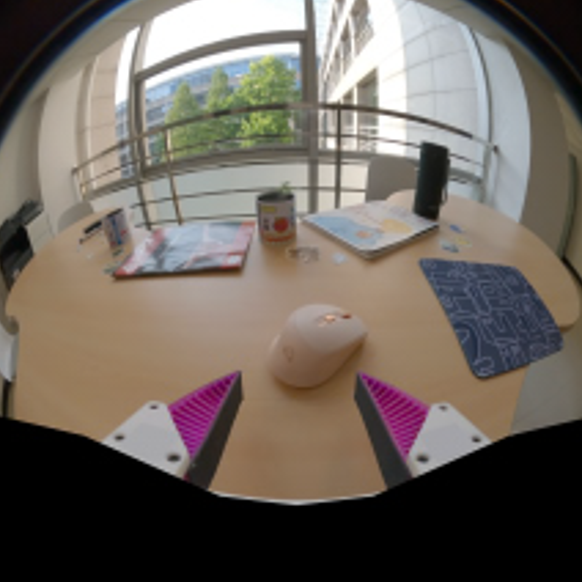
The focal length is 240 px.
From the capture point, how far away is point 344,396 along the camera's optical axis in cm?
20.8

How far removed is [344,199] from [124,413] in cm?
180.3

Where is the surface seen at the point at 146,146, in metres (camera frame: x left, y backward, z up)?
(1.289, -1.534, 1.265)

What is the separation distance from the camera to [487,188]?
1380mm

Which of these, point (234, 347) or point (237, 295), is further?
point (237, 295)

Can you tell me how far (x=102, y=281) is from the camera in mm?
378

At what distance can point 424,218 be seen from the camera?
52.8 centimetres

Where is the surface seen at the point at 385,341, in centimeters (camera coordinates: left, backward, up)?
(-10.8, -25.6, -5.8)

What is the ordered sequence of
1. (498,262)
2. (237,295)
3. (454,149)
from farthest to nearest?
(454,149)
(498,262)
(237,295)

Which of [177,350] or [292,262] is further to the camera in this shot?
[292,262]

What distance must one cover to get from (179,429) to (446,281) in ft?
1.31

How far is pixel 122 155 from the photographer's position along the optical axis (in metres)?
1.53

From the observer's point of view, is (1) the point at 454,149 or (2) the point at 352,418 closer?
(2) the point at 352,418

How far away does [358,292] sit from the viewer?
32.7 centimetres

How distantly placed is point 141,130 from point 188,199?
86.4 centimetres

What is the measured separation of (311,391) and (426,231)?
457 millimetres

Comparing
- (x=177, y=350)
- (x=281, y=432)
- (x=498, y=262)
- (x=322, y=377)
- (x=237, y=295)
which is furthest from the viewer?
(x=498, y=262)

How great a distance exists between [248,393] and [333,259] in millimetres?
261

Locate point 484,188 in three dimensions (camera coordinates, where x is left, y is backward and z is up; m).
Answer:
(-1.669, -1.398, 0.886)

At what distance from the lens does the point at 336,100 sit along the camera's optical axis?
4.237 ft

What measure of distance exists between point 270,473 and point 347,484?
0.06 meters

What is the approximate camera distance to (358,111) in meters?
1.24

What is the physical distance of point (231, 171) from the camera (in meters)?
1.63
